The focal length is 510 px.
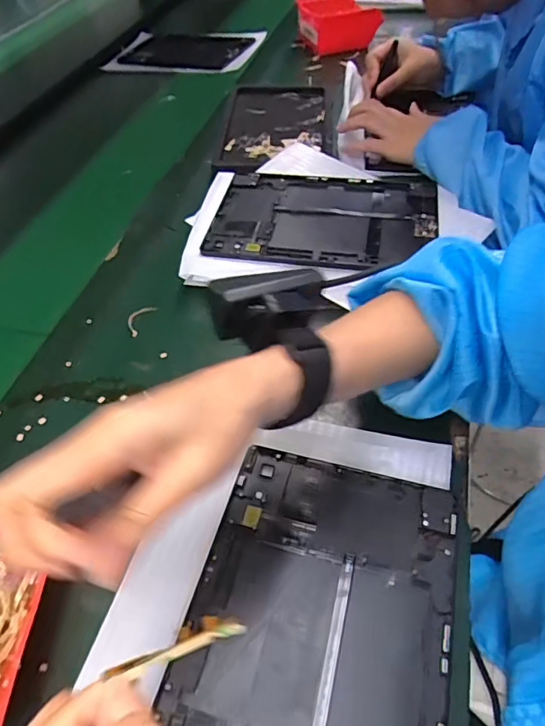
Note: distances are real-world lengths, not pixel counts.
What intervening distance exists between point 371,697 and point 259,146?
0.621 metres

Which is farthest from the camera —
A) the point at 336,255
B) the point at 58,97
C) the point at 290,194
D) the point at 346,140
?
the point at 58,97

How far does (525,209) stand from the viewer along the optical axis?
1.693 feet

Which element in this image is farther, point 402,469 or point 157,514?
point 402,469

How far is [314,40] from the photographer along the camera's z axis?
90.6 cm

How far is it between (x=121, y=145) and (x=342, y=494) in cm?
94.7

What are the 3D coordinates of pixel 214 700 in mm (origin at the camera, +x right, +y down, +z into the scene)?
(-33, 190, 290)

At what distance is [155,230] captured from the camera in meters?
0.595

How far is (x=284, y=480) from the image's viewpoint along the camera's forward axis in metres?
0.374

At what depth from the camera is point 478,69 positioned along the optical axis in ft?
2.473

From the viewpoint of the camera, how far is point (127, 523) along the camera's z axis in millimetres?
206

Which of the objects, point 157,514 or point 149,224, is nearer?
point 157,514

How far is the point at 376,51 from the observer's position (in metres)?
0.737

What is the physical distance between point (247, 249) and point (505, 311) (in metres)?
0.281

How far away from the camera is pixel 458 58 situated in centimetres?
75.9

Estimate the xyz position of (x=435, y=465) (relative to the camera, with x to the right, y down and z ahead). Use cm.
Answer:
(12.0, 7.5, 37.2)

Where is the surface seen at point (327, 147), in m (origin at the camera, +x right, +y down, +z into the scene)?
(0.073, -0.287, 0.664)

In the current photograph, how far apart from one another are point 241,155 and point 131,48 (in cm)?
59.0

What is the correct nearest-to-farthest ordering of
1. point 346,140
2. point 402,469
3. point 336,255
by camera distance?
point 402,469 < point 336,255 < point 346,140

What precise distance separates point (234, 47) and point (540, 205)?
728 millimetres

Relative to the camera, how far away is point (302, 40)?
926 millimetres

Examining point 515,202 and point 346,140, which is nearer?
point 515,202

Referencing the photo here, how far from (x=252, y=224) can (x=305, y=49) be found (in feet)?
1.909
